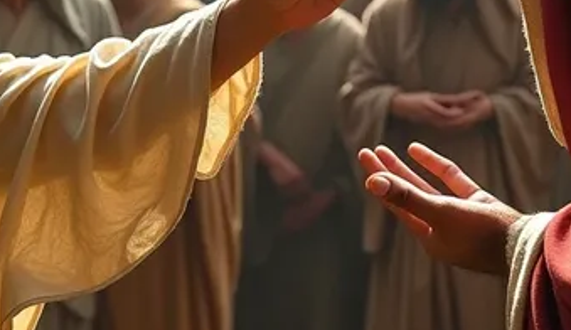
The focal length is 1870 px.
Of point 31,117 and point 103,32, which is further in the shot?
point 103,32

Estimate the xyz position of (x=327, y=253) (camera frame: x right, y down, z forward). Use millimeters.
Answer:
(189, 398, 8512)

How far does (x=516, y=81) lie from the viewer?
24.1 feet

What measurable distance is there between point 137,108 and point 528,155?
4.13 m

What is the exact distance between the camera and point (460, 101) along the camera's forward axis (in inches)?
284

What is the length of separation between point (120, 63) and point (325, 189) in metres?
5.07

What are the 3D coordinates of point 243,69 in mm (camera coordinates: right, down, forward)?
(-76, -173, 3413)

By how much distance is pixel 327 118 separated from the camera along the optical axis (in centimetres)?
831

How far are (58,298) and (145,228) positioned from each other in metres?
0.20

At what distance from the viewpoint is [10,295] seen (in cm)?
338

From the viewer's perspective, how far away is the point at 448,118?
23.5ft

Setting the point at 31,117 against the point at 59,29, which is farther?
the point at 59,29

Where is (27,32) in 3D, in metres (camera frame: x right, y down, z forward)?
(-1.04, -0.53, 7.48)

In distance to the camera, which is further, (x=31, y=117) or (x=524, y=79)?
(x=524, y=79)

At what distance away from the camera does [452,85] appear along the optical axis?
7374mm

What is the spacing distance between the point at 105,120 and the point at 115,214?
0.59 ft

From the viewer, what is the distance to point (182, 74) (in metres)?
3.26

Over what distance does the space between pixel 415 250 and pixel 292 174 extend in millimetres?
1145

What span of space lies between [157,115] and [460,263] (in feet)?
1.92

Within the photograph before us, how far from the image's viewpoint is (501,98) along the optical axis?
7.21 metres

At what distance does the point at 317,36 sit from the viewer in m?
8.39
